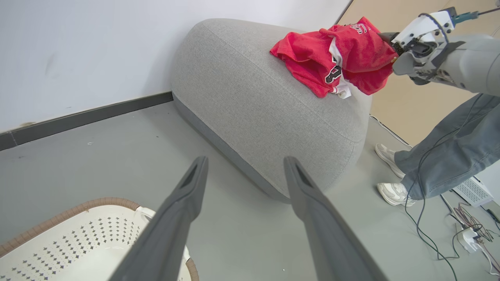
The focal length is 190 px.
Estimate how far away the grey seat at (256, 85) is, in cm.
46.5
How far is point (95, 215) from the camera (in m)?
0.282
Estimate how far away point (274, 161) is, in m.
0.474
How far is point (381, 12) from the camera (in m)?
1.429
